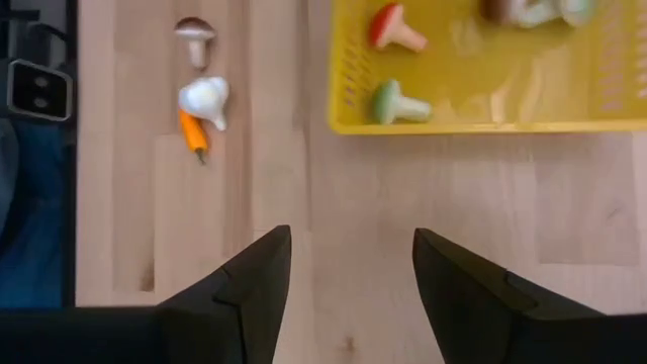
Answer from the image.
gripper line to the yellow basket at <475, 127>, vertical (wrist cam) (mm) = 27 up
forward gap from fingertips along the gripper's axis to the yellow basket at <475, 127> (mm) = 54
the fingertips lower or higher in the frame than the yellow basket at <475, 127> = lower
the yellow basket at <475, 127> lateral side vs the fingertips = right
